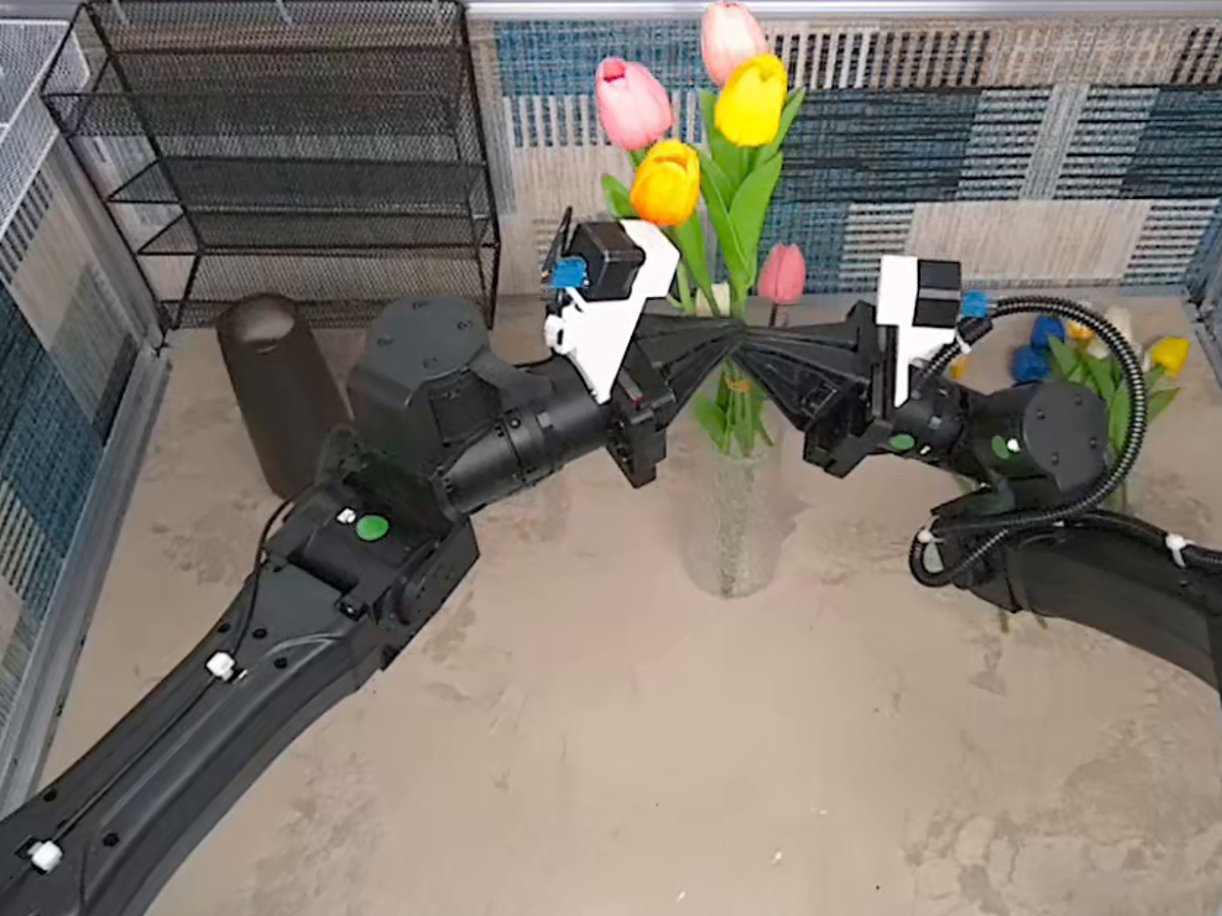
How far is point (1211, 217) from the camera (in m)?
1.216
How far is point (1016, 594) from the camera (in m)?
0.697
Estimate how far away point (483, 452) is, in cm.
57.7
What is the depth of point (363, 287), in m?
1.255
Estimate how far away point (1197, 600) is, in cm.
55.3
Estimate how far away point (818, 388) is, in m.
0.705
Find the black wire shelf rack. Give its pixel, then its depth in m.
(324, 157), 1.130 m
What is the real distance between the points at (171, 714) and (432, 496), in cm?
15.0
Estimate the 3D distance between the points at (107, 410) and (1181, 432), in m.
1.131
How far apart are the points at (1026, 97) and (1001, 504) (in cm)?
58.0
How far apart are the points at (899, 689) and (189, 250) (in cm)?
84.0
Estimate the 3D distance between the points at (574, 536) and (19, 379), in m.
0.528
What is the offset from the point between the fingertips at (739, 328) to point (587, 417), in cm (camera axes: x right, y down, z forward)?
-8.6, 5.2, -5.7
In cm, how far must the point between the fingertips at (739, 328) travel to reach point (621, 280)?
12.5
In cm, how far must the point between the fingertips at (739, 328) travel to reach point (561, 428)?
13.1
